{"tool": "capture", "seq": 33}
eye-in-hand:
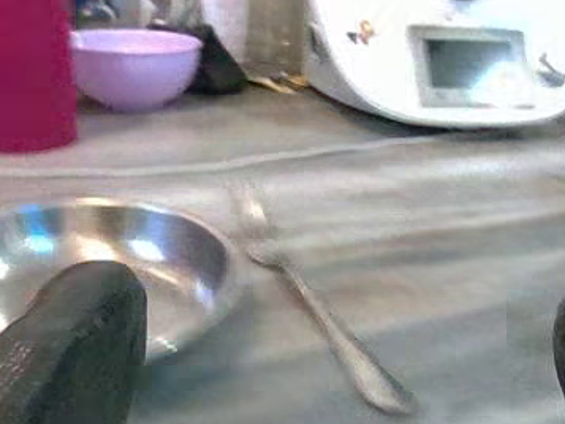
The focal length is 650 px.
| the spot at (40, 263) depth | 315 mm |
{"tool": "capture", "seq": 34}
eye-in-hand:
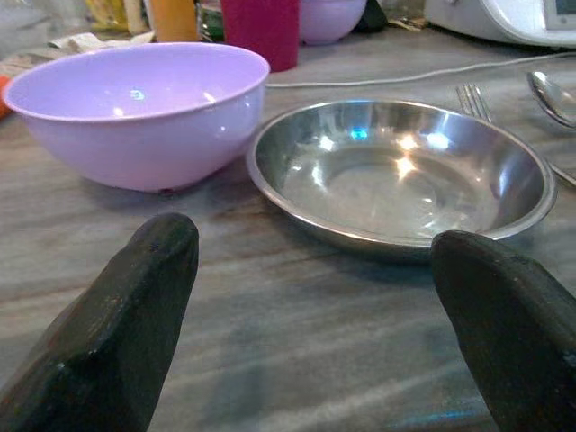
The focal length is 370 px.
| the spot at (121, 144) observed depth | 155 mm |
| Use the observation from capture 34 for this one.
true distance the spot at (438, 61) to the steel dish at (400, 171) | 271 mm |
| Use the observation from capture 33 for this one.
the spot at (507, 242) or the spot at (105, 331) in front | the spot at (105, 331) |
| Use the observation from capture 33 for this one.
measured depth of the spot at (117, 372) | 88 mm |
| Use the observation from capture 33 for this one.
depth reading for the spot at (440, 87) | 582 mm |
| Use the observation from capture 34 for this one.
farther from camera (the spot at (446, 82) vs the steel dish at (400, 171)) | the spot at (446, 82) |
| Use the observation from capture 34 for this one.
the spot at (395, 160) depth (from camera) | 231 mm |
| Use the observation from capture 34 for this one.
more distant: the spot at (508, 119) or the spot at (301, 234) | the spot at (508, 119) |
